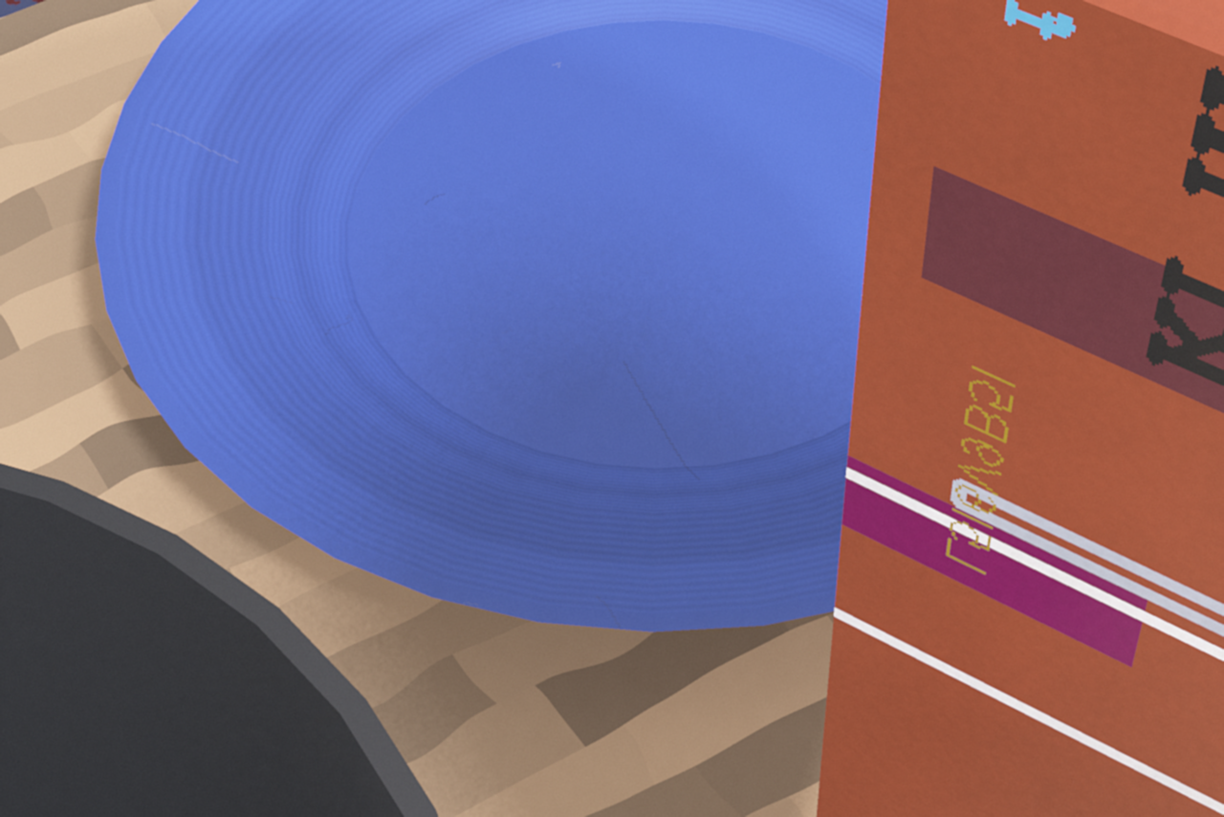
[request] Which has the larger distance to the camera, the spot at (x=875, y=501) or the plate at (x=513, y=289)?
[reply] the plate at (x=513, y=289)
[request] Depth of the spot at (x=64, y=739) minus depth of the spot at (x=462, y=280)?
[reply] -11.0 centimeters
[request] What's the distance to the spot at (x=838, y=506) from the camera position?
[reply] 38.6 centimeters
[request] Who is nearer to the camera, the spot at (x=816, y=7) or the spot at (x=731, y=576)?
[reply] the spot at (x=731, y=576)
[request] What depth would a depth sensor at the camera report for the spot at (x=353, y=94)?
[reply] 44.9 centimeters
